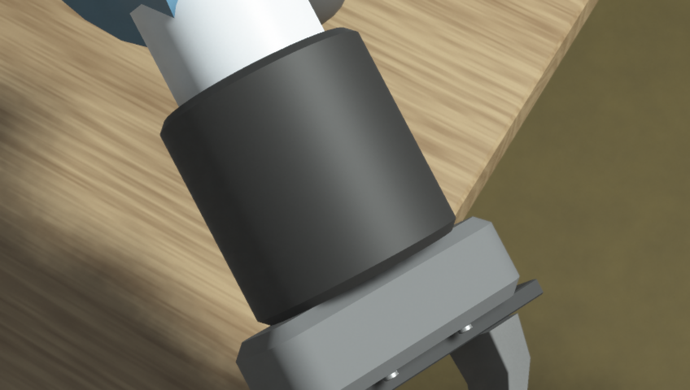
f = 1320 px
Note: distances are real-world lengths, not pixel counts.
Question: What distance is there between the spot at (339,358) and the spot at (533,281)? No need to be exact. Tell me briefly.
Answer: About 93 mm, straight-line.

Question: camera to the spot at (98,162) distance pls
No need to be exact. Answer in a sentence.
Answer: I'd estimate 595 mm.

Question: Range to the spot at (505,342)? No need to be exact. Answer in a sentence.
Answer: It's about 441 mm away.

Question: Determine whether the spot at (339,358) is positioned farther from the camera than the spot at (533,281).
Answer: No

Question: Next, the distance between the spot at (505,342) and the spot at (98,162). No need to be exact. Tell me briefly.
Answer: Roughly 234 mm.

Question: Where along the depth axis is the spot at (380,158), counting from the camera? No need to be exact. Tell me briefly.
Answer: About 407 mm.

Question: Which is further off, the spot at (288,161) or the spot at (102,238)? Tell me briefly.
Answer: The spot at (102,238), I'd say.

